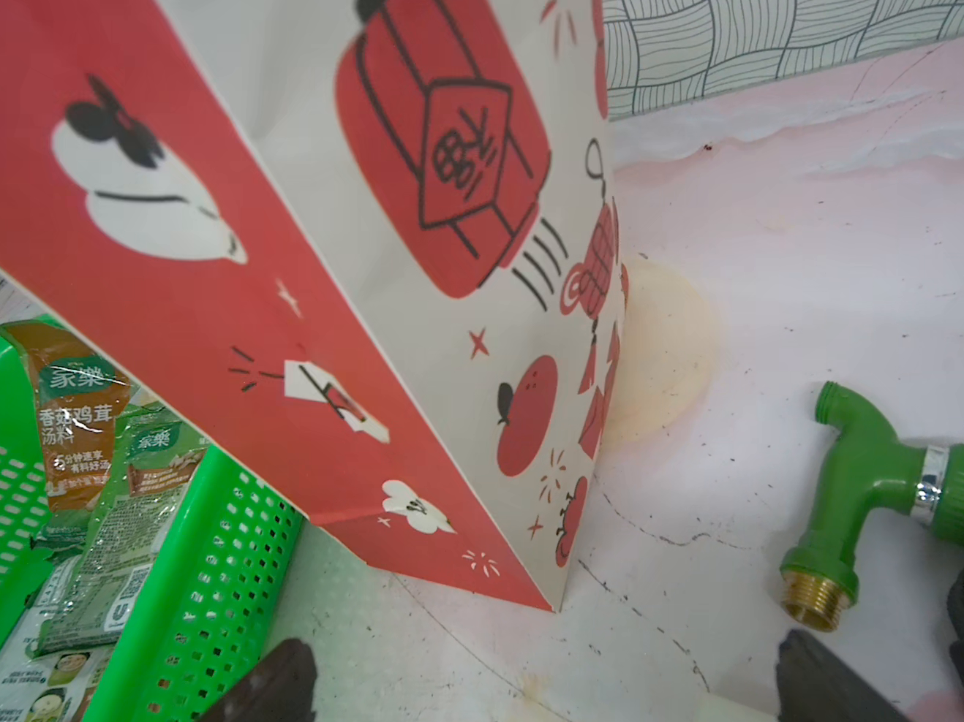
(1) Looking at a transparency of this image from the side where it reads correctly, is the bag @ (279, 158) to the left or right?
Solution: left
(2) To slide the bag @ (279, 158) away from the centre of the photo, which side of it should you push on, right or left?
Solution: right
